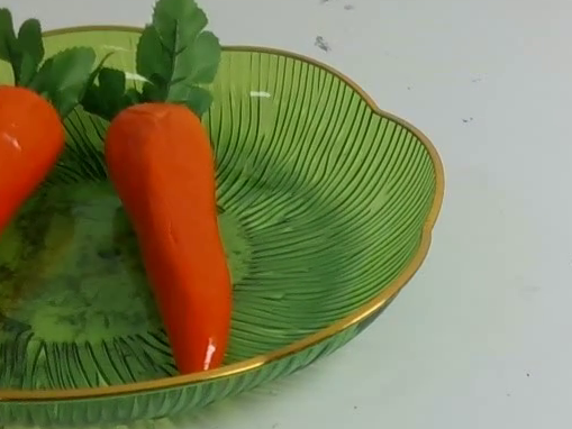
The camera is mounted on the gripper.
<question>From the camera's point of view, is point column 256, row 110 more than 0.6 m away? (Y/N)</question>
<answer>N</answer>
<question>Checking: how far is point column 442, row 230 from point column 397, row 261, in metres? Digits only.</question>
<answer>0.077</answer>
<question>the camera and point column 316, row 23 less than 0.3 m apart? (Y/N)</question>
<answer>N</answer>
<question>Report the depth value at point column 477, row 107. [metres] Digits only.</question>
<answer>0.531</answer>
<question>Estimate depth: point column 442, row 230. [metres] Digits only.</question>
<answer>0.433</answer>
<question>Say how far point column 477, row 107 is from point column 246, row 219. [metres] Digits only.</question>
<answer>0.164</answer>
<question>What is the distance between the camera and point column 246, row 219, in metres? Digits only.</question>
<answer>0.431</answer>
